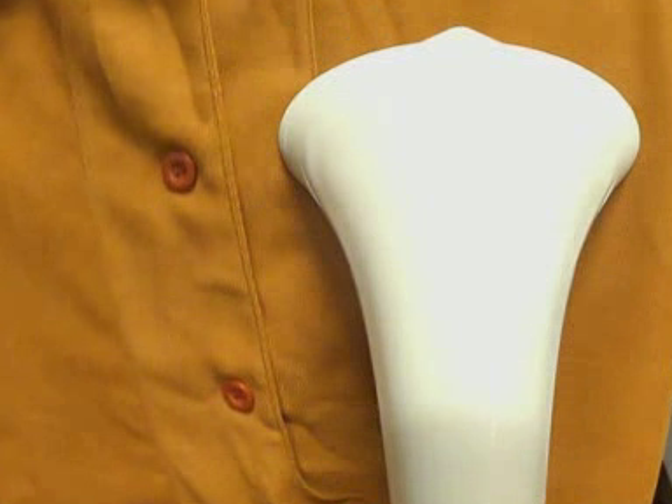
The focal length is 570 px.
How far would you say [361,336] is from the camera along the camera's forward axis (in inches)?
7.90

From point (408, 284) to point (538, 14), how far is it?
11.7cm

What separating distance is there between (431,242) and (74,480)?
245mm

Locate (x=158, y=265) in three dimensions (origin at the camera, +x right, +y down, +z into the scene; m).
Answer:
(-0.068, 0.005, 0.212)

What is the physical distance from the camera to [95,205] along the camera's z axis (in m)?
0.212

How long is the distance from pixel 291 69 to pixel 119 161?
0.248ft

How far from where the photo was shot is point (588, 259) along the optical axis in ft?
0.576

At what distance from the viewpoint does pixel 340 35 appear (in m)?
0.178

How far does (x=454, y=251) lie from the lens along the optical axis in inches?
4.58

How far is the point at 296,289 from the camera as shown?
20.1 cm

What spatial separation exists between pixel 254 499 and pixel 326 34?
214 millimetres

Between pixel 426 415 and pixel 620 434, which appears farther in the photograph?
pixel 620 434

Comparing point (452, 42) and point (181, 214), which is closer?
point (452, 42)

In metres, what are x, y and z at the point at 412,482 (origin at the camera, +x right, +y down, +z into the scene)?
(0.014, 0.054, 0.108)

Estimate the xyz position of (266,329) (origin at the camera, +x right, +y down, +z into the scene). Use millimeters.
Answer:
(-26, 32, 207)

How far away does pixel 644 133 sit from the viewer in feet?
0.529

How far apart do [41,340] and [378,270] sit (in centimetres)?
18.5

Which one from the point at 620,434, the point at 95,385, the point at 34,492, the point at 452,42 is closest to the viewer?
the point at 452,42

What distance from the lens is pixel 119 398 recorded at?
0.766ft

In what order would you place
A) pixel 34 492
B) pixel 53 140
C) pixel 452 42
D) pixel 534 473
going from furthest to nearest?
pixel 34 492 → pixel 53 140 → pixel 452 42 → pixel 534 473

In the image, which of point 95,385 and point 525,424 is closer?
point 525,424

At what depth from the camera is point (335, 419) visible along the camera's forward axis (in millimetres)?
211

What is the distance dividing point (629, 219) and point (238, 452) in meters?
0.184
